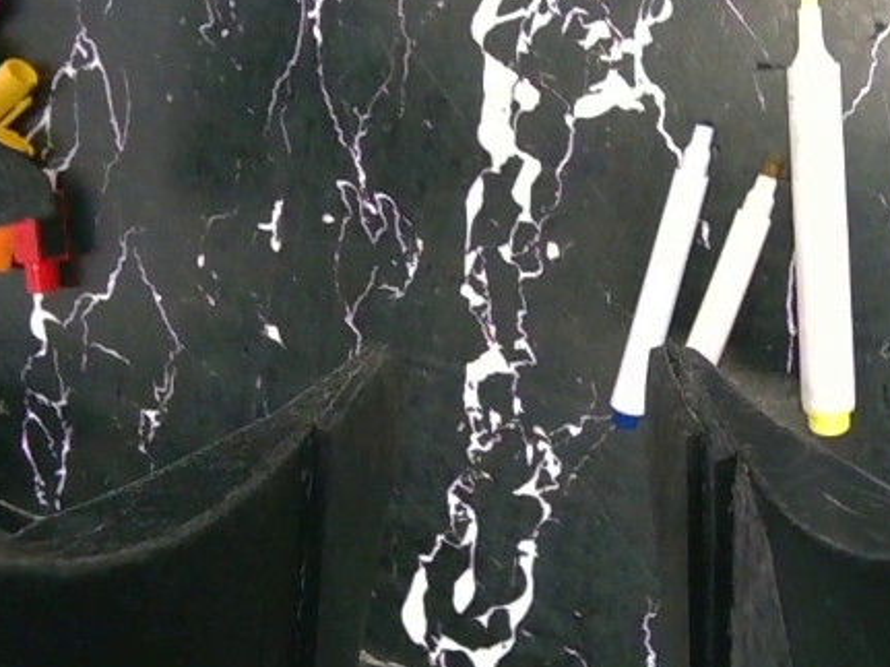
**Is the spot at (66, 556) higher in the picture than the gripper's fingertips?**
No.

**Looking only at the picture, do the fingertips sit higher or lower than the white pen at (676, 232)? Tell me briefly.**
The fingertips are lower in the picture.

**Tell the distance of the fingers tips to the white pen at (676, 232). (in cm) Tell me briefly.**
9.5 centimetres in a straight line.

